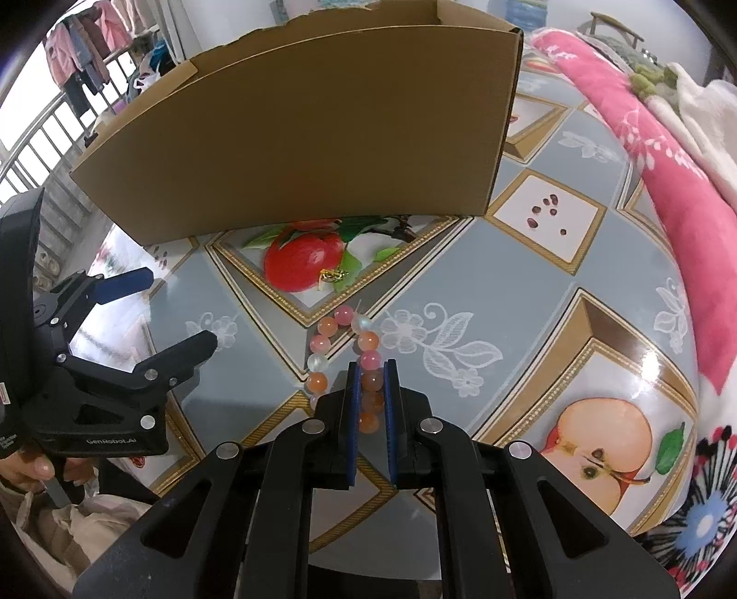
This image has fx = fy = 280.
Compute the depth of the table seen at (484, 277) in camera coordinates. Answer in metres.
0.139 m
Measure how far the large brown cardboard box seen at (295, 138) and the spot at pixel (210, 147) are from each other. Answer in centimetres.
4.6 cm
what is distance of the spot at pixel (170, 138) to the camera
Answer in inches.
3.8 in
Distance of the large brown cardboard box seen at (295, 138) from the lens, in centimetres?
10.9 cm
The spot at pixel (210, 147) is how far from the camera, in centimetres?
10.8 cm
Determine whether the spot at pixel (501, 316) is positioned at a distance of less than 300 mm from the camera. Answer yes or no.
yes
